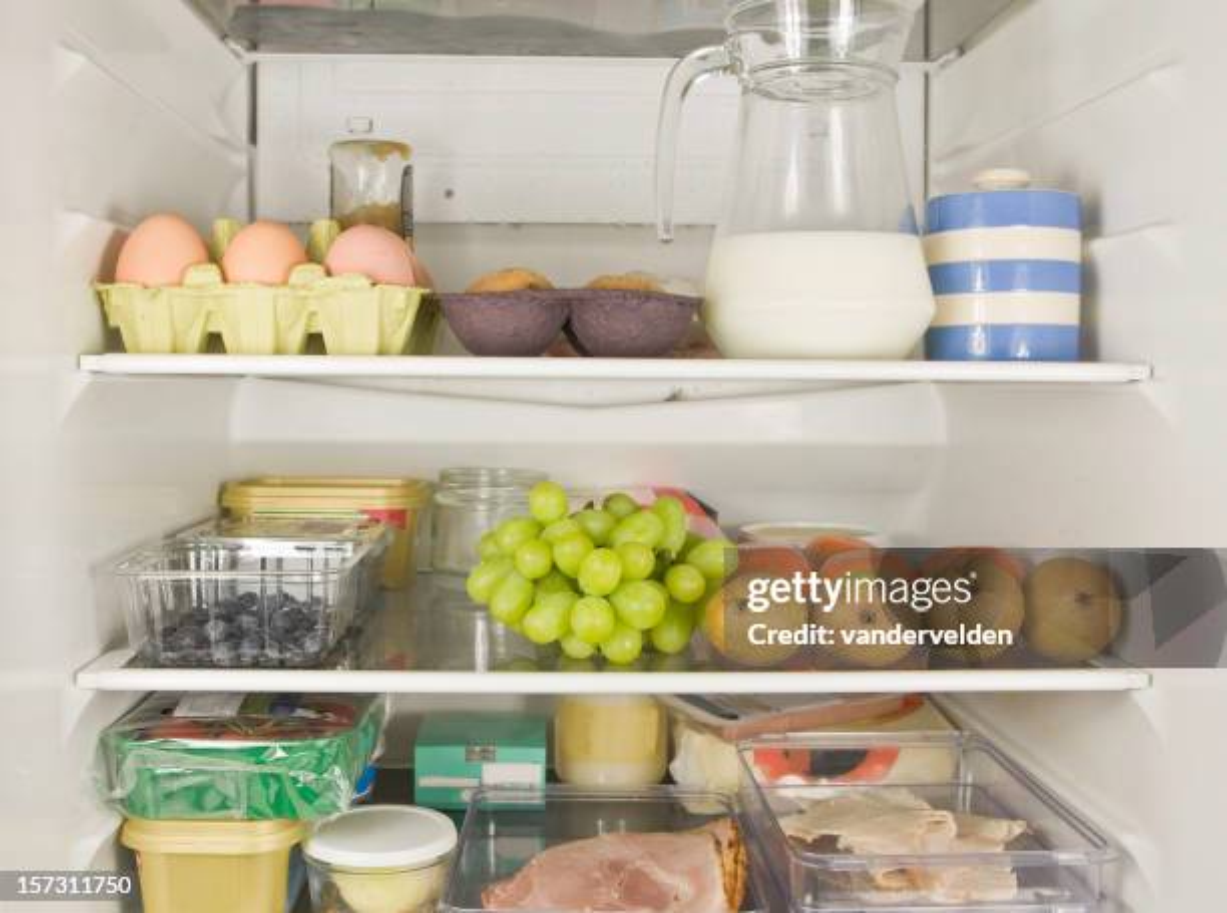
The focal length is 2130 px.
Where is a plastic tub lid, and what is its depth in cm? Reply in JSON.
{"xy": [325, 492], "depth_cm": 116.0}
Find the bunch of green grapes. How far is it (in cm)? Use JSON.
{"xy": [598, 574], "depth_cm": 99.3}
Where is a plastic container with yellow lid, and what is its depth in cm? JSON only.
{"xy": [341, 504], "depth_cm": 115.8}
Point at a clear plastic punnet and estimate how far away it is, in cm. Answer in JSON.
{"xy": [239, 755], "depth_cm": 99.7}
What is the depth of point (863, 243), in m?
0.992
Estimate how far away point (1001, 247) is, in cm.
100.2
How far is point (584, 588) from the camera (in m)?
0.998
